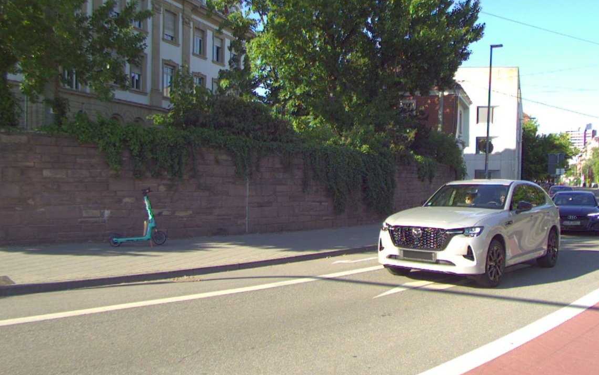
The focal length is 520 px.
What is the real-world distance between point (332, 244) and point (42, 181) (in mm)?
6598

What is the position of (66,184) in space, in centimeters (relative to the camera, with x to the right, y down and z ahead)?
(-512, -7, 1144)

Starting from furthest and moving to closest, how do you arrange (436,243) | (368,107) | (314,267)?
(368,107)
(314,267)
(436,243)

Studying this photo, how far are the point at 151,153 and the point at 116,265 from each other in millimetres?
3841

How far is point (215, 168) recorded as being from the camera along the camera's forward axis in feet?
44.3

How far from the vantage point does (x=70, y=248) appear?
10440 mm

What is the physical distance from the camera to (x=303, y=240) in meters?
13.1

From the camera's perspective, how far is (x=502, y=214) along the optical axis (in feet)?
27.6

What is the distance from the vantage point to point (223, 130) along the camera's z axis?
1406cm

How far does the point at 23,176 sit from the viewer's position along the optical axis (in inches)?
434

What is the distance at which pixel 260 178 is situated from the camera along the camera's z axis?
566 inches

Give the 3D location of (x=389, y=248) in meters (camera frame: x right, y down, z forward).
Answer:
(1.50, 0.98, 8.70)

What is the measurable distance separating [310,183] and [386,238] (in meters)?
7.11

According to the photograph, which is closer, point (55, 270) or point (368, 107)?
point (55, 270)

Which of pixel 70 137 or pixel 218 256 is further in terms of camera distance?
pixel 70 137

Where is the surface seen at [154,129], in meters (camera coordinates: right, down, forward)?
(-3.45, -1.33, 12.44)

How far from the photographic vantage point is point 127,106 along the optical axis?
36570 mm

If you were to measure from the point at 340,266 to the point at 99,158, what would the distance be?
19.6 feet

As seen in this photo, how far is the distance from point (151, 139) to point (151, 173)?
770mm

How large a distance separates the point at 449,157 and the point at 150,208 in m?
22.7

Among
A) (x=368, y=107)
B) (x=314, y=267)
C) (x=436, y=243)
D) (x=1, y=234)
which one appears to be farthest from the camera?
(x=368, y=107)

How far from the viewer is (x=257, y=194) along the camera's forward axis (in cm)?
1435

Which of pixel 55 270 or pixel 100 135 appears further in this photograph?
pixel 100 135
